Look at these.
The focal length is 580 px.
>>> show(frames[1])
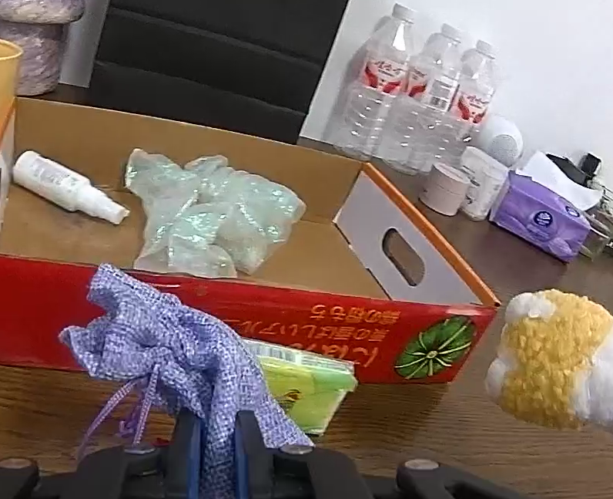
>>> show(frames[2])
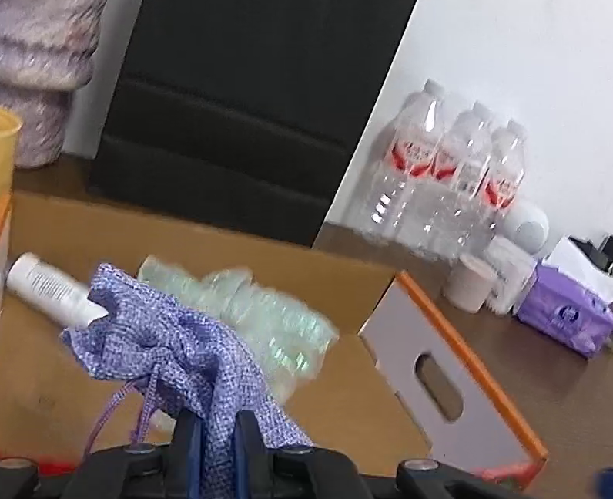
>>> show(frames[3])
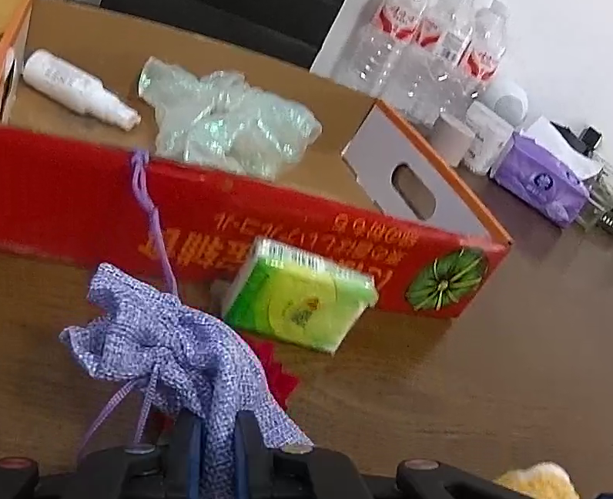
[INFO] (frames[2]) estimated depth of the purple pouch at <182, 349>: 0.146 m
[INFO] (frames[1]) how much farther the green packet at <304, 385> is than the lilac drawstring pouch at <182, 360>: 0.141 m
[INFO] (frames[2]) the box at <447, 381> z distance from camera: 0.418 m
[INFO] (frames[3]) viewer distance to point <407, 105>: 0.830 m
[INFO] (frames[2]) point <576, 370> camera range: 0.672 m
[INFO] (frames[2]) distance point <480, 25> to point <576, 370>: 0.457 m
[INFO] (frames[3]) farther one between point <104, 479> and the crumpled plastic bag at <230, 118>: The crumpled plastic bag at <230, 118>
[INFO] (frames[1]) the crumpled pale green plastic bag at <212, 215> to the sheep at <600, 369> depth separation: 0.181 m
